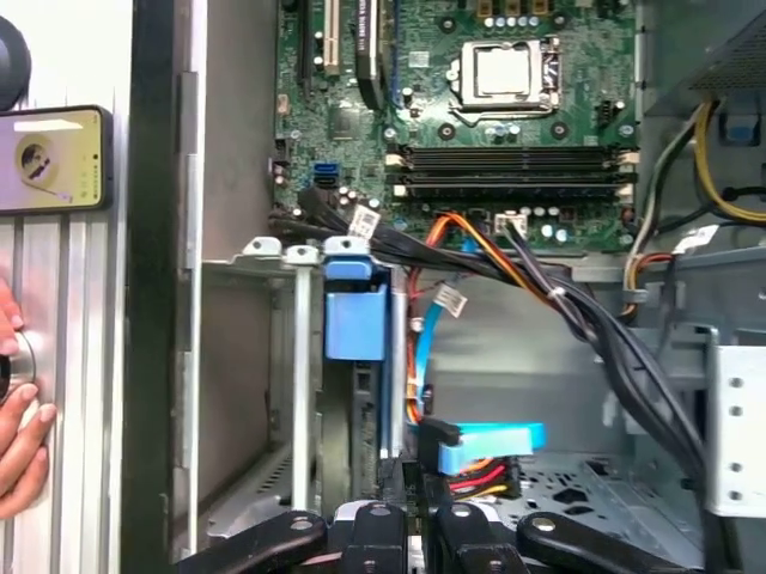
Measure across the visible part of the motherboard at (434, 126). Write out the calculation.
Real size ≈ 24.5 cm
Edge pixels: (275, 126), (637, 126)
Apparent size = 637 - 275 = 362 px
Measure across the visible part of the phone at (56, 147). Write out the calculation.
Real size ≈ 7.7 cm
Edge pixels: (56, 109), (56, 211)
Apparent size = 211 - 109 = 102 px
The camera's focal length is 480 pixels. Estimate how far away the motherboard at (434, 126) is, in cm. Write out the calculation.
Distance from the camera = focal length · real size / apparent size = 480 · 24.5 / 362 = 32.5 cm
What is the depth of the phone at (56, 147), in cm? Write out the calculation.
Distance from the camera = focal length · real size / apparent size = 480 · 7.7 / 102 = 36.2 cm
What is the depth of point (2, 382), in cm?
34.6
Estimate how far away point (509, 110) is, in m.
0.32
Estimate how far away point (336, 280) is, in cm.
18.7
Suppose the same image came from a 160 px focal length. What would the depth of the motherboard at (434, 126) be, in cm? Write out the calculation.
Distance from the camera = focal length · real size / apparent size = 160 · 24.5 / 362 = 10.8 cm
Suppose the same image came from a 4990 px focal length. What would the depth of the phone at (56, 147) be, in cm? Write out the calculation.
Distance from the camera = focal length · real size / apparent size = 4990 · 7.7 / 102 = 376.7 cm
